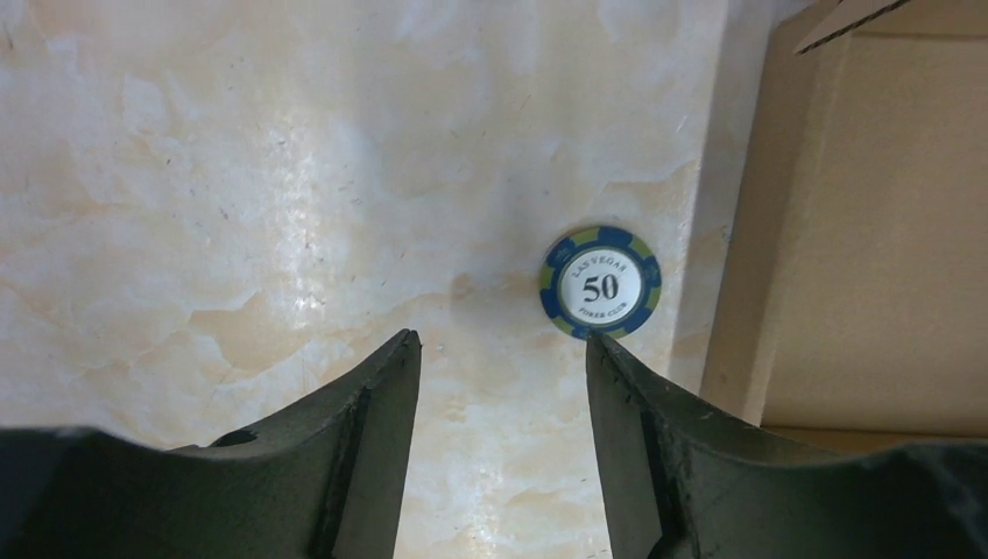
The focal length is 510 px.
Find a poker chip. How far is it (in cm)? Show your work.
Location: (601, 276)
Opposite edges: (541, 284), (661, 280)
Span in pixels = √((661 − 541)² + (284 − 280)²) = 120 px
Real span ≈ 3.9 cm
Depth = focal length × real span / span in pixels = 510 × 3.9 / 120 = 16.6 cm
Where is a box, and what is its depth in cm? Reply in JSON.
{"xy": [848, 344], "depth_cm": 17.1}
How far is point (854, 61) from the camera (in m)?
0.141
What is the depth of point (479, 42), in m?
0.143
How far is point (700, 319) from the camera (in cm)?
17.0
